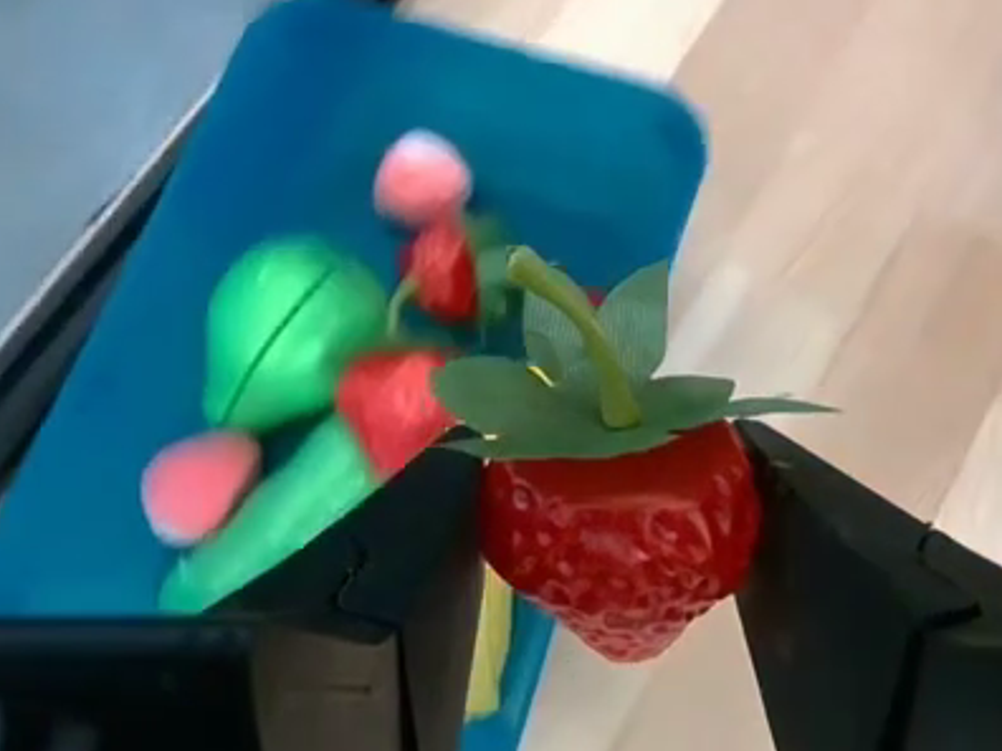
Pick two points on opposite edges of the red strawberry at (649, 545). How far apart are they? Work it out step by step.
True size ≈ 2.8 cm
Opposite edges: (500, 573), (761, 525)
Apparent size = √((761 − 500)² + (573 − 525)²) = 265 px
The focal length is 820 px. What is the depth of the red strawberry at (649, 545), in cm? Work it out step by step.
Distance from the camera = focal length × true size / apparent size = 820 × 2.8 / 265 = 8.7 cm
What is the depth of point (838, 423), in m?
0.249
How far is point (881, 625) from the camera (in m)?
0.064
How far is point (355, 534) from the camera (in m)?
0.074
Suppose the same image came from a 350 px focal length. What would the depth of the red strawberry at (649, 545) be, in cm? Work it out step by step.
Distance from the camera = focal length × true size / apparent size = 350 × 2.8 / 265 = 3.7 cm
